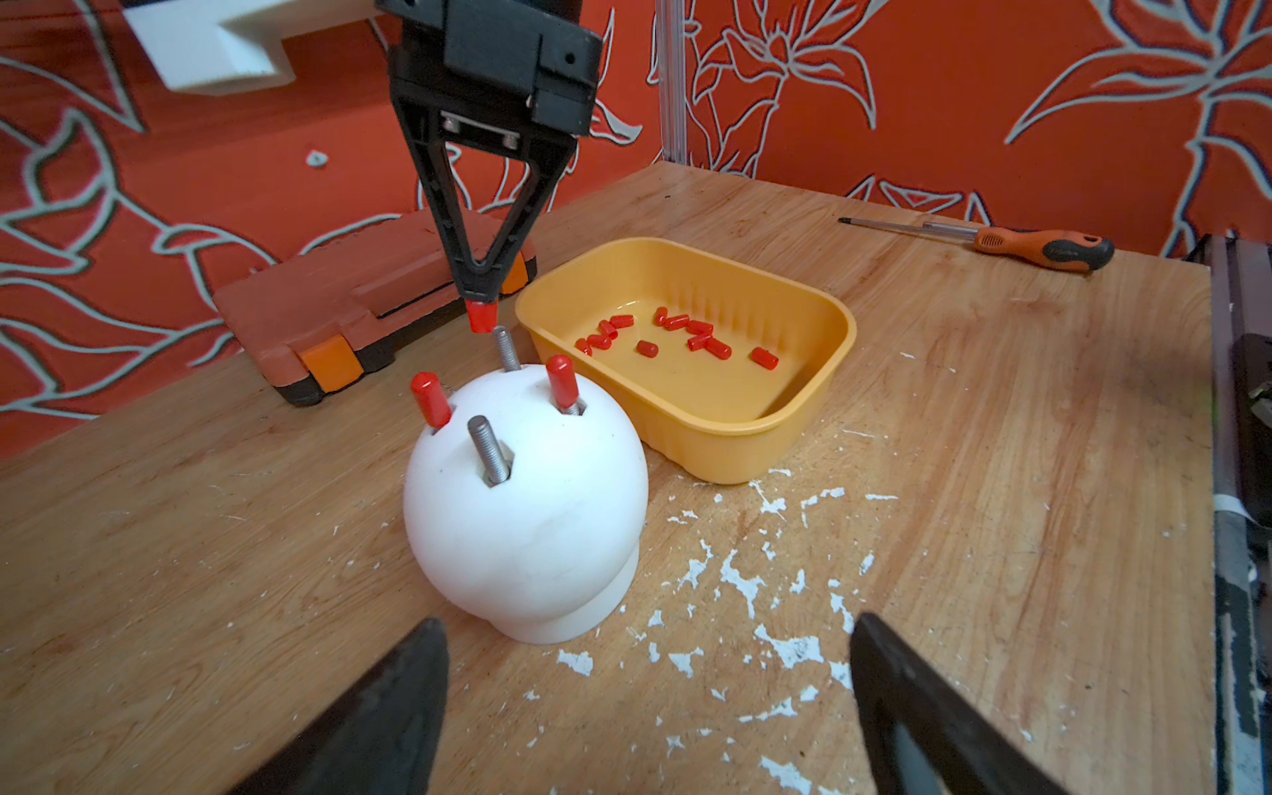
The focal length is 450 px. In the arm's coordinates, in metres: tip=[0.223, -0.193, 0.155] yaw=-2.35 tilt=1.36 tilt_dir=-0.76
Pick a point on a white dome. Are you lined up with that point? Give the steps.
White dome: at (522, 508)
Going straight down, the gripper lands: below the image
Error right in the image ≈ -0.051 m
Error up in the image ≈ 0.065 m
Image right, in the arm's axes = (cos(yaw), sin(yaw)) = (cos(-2.35), sin(-2.35)) = (-0.703, -0.711)
Image up, in the arm's axes = (-sin(yaw), cos(yaw)) = (0.711, -0.703)
Move = error right * image right + error up * image up = -0.051 * (-0.703, -0.711) + 0.065 * (0.711, -0.703) = (0.082, -0.009) m
New position = tip + move = (0.223, -0.193) + (0.082, -0.009) = (0.305, -0.202) m
Length of the move = sqrt(0.082^2 + (-0.009)^2) = 0.082 m
Lined up (within 0.02 m)? 0.082 >= 0.02, so no
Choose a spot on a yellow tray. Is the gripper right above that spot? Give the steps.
Yellow tray: at (722, 448)
Going straight down, the gripper lands: below the image
Error right in the image ≈ 0.037 m
Error up in the image ≈ 0.136 m
Image right, in the arm's axes = (cos(yaw), sin(yaw)) = (cos(-2.35), sin(-2.35)) = (-0.703, -0.711)
Image up, in the arm's axes = (-sin(yaw), cos(yaw)) = (0.711, -0.703)
Move = error right * image right + error up * image up = 0.037 * (-0.703, -0.711) + 0.136 * (0.711, -0.703) = (0.071, -0.122) m
New position = tip + move = (0.223, -0.193) + (0.071, -0.122) = (0.294, -0.315) m
Length of the move = sqrt(0.071^2 + (-0.122)^2) = 0.141 m
Lined up (within 0.02 m)? 0.141 >= 0.02, so no
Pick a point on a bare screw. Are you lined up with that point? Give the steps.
Bare screw: at (506, 346)
Going straight down, the gripper lands: below the image
Error right in the image ≈ -0.065 m
Error up in the image ≈ 0.130 m
Image right, in the arm's axes = (cos(yaw), sin(yaw)) = (cos(-2.35), sin(-2.35)) = (-0.703, -0.711)
Image up, in the arm's axes = (-sin(yaw), cos(yaw)) = (0.711, -0.703)
Move = error right * image right + error up * image up = -0.065 * (-0.703, -0.711) + 0.130 * (0.711, -0.703) = (0.138, -0.045) m
New position = tip + move = (0.223, -0.193) + (0.138, -0.045) = (0.361, -0.238) m
Length of the move = sqrt(0.138^2 + (-0.045)^2) = 0.145 m
Lined up (within 0.02 m)? 0.145 >= 0.02, so no
